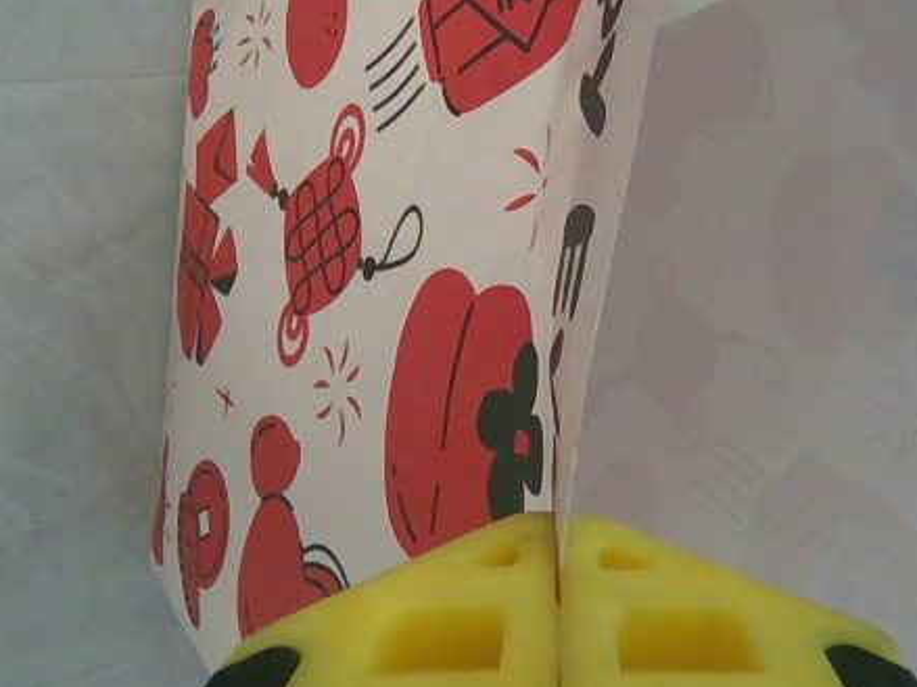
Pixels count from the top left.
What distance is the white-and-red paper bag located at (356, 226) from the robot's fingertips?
8.5 centimetres
